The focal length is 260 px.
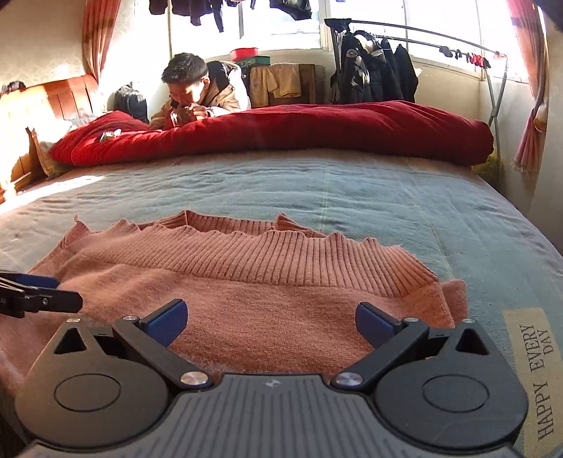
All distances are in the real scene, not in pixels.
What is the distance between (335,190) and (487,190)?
15.70 inches

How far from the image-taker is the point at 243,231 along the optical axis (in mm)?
308

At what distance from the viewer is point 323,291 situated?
0.624ft

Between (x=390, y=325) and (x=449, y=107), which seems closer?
(x=390, y=325)

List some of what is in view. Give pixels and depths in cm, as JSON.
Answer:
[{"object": "red quilt", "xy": [299, 130], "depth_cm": 65.6}, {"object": "person", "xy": [197, 92], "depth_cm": 93.1}]

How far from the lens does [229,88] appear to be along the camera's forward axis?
0.97 meters

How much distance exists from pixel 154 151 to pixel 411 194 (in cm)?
72.9

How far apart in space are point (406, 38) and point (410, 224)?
90.45 inches

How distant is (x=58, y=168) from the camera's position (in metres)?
0.89

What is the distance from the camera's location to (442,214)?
0.35 meters

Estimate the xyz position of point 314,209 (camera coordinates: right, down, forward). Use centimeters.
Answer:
(6.0, -4.6, 36.2)

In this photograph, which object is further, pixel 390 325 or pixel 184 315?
pixel 184 315

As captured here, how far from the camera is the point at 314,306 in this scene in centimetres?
18.0

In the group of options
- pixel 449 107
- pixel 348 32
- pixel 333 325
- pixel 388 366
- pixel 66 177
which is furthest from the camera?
pixel 449 107

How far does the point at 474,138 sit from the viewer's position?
1.819 feet

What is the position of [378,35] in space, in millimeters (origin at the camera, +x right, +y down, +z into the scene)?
(821, -1581, 1419)

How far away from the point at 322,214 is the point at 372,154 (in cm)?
40.5

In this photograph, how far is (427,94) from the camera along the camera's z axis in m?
1.75
